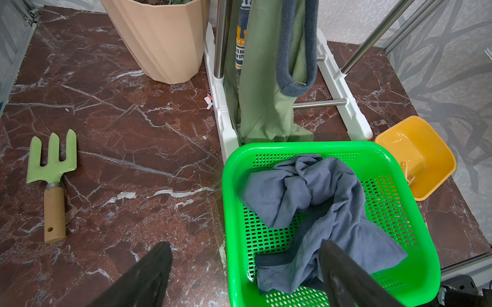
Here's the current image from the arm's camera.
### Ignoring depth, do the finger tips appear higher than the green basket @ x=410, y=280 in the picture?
yes

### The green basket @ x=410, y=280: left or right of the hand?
right

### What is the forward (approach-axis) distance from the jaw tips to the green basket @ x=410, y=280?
11.1 cm

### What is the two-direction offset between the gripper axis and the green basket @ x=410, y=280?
right 29.2 cm and down 23.6 cm

